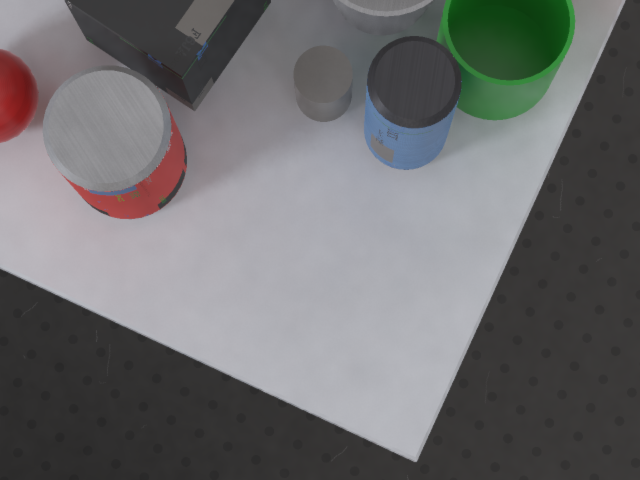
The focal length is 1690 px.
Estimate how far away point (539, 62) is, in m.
1.075
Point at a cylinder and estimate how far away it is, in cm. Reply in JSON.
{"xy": [323, 83], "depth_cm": 102.5}
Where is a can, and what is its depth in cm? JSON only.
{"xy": [410, 101], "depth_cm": 94.0}
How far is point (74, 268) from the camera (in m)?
1.064
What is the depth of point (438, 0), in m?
1.086
